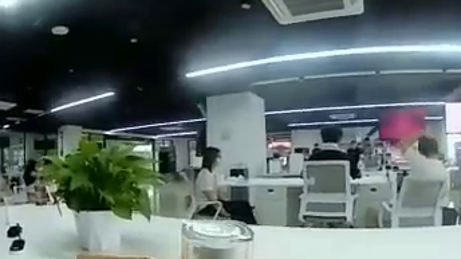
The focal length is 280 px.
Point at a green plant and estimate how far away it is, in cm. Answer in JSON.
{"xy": [97, 179], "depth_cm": 75.4}
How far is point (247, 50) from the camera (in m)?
3.524
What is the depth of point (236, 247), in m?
0.101
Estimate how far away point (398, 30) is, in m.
2.576
